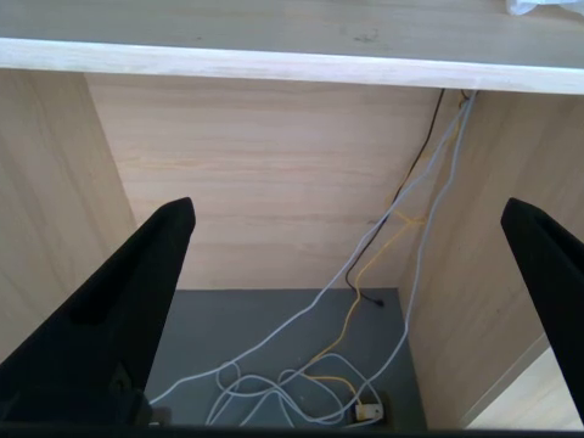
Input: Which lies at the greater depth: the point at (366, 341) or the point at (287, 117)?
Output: The point at (366, 341) is further.
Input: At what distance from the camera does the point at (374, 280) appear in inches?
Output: 49.8 in from the camera.
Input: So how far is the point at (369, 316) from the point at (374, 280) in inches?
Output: Just about 4.7 in.
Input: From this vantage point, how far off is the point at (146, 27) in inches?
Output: Approximately 11.3 in.
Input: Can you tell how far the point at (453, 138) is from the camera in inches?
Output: It's roughly 33.6 in from the lens.
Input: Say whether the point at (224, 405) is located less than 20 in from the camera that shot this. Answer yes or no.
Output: no
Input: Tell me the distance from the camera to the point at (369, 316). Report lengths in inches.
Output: The depth is 47.8 in.
